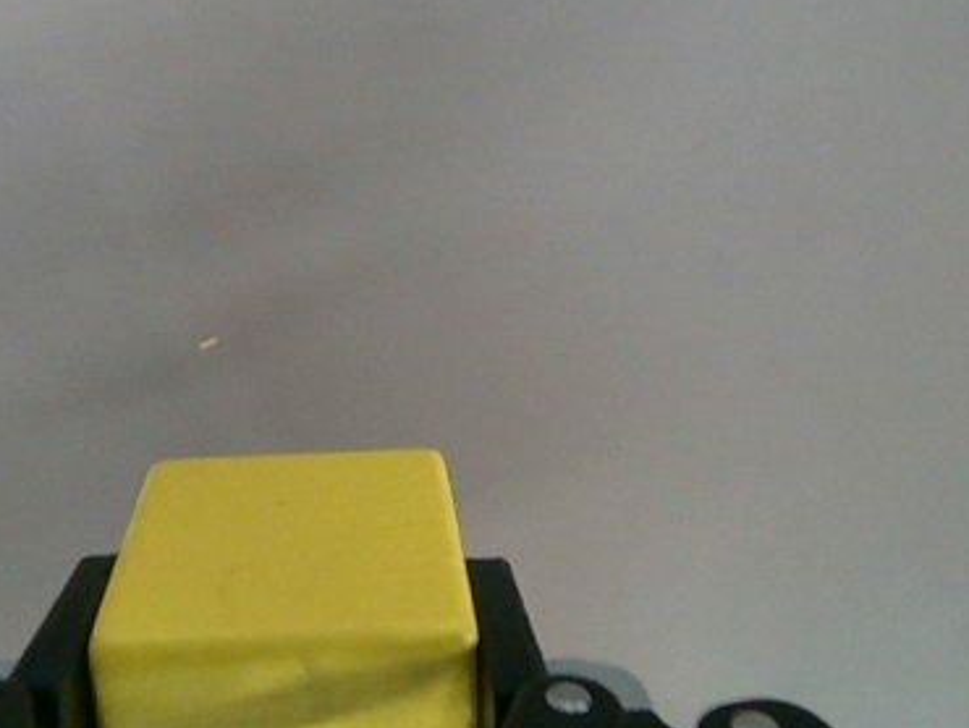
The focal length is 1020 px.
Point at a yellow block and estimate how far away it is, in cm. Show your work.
Pixel: (284, 642)
Endpoints: (90, 654), (472, 654)
Size in pixels = 472 - 90 = 382 px
Real size: about 4.8 cm
Depth = focal length * real size / size in pixels = 1020 * 4.8 / 382 = 12.8 cm
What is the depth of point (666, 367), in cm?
51.0
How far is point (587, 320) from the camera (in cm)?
50.4
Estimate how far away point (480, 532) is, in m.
0.550
